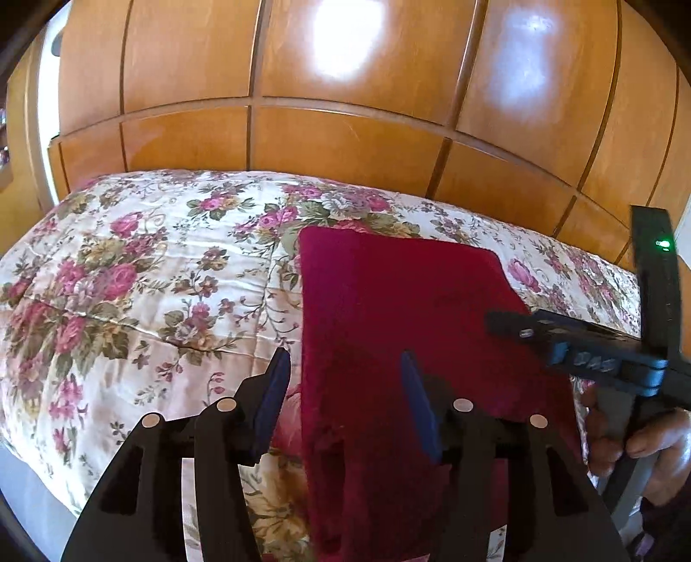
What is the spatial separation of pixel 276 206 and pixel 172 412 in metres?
0.296

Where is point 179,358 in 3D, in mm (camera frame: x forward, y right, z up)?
(177, -133, -56)

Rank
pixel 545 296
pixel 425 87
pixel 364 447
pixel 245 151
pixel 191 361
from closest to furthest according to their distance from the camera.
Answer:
pixel 364 447
pixel 191 361
pixel 545 296
pixel 425 87
pixel 245 151

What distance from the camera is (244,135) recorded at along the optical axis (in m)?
0.457

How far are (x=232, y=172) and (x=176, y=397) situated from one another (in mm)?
456

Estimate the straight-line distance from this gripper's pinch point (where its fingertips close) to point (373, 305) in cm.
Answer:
10.7

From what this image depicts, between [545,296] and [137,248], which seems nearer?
[137,248]

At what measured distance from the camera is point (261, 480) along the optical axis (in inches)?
5.02

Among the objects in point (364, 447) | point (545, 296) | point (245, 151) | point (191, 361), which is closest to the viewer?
point (364, 447)

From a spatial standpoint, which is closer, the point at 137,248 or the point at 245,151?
the point at 137,248

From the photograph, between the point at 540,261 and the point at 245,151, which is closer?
the point at 540,261

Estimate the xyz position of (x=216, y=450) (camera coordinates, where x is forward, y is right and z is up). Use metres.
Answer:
(0.054, -0.034, -0.042)

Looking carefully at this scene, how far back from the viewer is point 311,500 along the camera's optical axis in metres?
0.122

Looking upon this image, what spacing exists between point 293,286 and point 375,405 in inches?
5.83

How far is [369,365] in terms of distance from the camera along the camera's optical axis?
176 millimetres

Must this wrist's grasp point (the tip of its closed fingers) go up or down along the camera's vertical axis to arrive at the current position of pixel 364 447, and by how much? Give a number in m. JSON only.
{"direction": "down", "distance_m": 0.059}

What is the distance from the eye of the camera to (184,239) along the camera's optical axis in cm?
28.5

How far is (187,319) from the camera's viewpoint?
207 millimetres

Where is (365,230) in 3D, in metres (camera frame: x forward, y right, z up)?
(0.349, 0.026, 0.077)

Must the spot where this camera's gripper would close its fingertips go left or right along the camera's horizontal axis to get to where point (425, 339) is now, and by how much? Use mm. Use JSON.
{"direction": "right", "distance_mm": 62}

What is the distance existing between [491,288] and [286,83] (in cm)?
49.1

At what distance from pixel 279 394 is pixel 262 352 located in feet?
0.371

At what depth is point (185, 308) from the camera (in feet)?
0.706

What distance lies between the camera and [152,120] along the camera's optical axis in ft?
1.326

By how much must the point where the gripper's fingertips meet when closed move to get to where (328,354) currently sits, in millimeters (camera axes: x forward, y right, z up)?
(50, -12, -11)

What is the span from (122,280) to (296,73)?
44.8 cm

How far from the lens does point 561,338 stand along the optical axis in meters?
0.102
